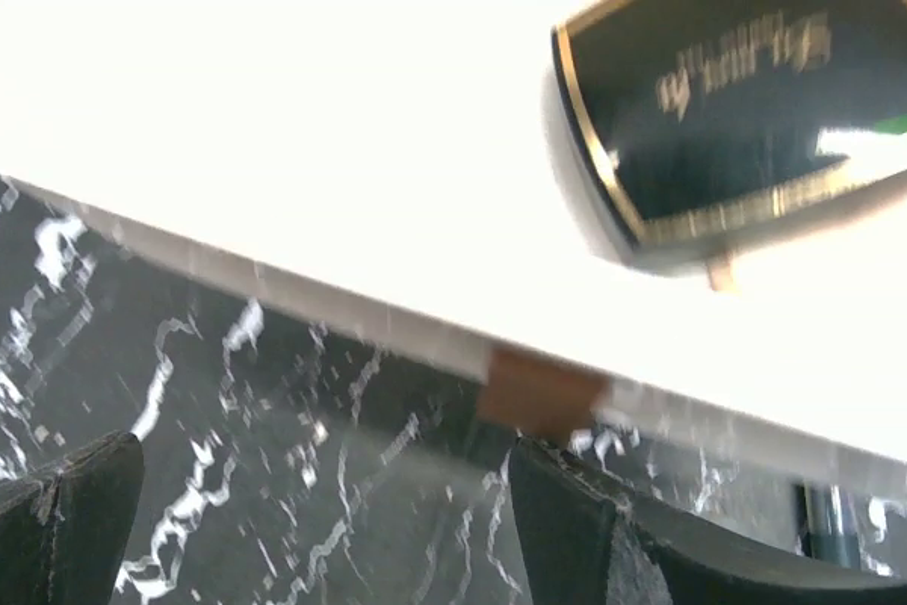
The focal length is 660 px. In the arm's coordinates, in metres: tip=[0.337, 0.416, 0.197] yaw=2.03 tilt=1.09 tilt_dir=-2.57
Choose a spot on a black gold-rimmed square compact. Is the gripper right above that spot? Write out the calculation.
Black gold-rimmed square compact: pixel (753, 106)
Where the gripper would land: (409, 477)
Error right in the picture ≈ 0.092 m
Error up in the picture ≈ 0.064 m
Picture right, in the arm's axes = (cos(yaw), sin(yaw)) = (cos(2.03), sin(2.03)) = (-0.443, 0.896)
Picture up, in the arm's axes = (-sin(yaw), cos(yaw)) = (-0.896, -0.443)
Move = error right × picture right + error up × picture up = 0.092 × (-0.443, 0.896) + 0.064 × (-0.896, -0.443) = (-0.098, 0.054) m
Goal = tip + move = (0.337, 0.416) + (-0.098, 0.054) = (0.239, 0.470) m
Distance to move = √((-0.098)² + 0.054²) = 0.112 m
Lined up (within 0.02 m)? 0.112 ≥ 0.02, so no
